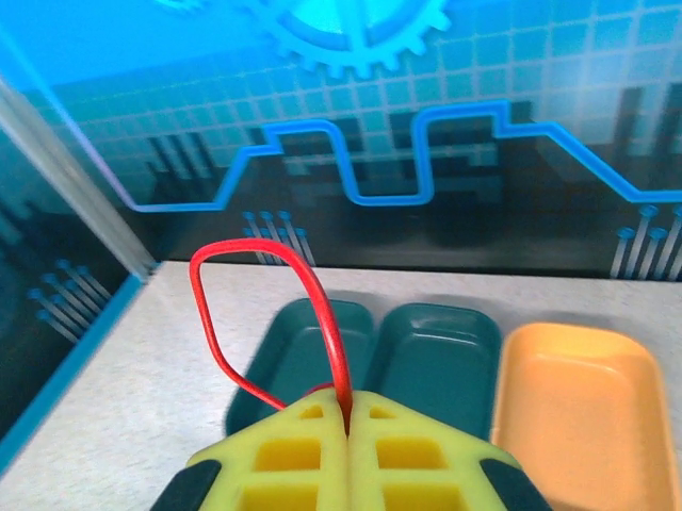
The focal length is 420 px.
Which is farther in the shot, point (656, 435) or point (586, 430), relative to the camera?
point (586, 430)

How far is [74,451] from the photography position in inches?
25.35

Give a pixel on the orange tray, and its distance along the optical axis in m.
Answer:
[577,394], 0.517 m

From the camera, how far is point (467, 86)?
492 millimetres

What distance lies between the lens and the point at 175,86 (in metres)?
0.603

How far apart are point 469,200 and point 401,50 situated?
0.231m

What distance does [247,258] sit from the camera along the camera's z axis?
2.788 feet

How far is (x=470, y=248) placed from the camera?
66.7 cm

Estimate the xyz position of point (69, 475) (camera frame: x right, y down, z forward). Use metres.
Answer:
(-0.408, 0.323, 0.618)

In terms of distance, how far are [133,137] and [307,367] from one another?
0.480 metres

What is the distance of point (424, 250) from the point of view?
698 mm

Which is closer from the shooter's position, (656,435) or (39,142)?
(656,435)

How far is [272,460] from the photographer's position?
7.3cm

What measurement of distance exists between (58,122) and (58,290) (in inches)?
12.16

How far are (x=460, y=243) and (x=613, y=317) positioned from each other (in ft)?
0.773

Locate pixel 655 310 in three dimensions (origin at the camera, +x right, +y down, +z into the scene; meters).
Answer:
(0.434, 0.070, 0.572)

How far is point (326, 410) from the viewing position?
0.081 metres

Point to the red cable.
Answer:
(331, 336)
